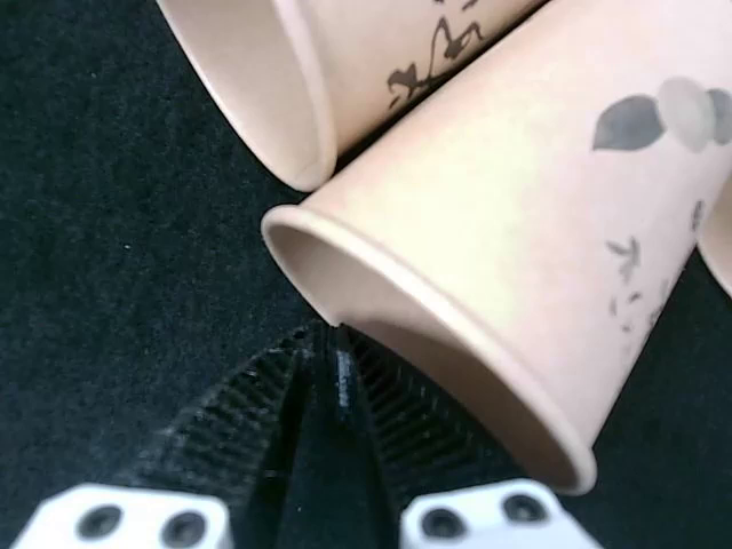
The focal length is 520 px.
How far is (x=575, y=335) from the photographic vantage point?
0.084 meters

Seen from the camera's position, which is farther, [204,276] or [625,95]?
[204,276]

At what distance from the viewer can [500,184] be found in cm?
8.7

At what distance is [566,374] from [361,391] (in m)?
0.040

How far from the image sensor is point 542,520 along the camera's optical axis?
0.074m

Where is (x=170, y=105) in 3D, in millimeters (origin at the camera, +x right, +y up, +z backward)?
(-51, 44, -140)

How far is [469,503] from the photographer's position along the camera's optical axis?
0.076m

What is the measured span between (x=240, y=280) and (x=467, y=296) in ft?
0.253

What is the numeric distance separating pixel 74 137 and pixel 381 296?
9.1 cm

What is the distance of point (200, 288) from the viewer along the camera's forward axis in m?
0.137

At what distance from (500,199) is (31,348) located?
0.396 feet

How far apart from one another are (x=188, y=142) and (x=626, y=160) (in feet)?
0.347

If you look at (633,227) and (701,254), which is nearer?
(633,227)

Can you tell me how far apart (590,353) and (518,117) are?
0.043m

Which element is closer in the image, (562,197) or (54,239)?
(562,197)

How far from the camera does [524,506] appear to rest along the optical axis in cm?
7.7

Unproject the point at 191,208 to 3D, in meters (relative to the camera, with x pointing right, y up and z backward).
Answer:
(-0.045, 0.016, -0.138)

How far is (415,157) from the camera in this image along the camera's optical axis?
9.3 cm

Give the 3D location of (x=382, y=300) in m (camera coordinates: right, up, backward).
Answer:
(0.006, -0.008, -0.135)

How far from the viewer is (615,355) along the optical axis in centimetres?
9.0

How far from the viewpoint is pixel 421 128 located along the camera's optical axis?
99 millimetres
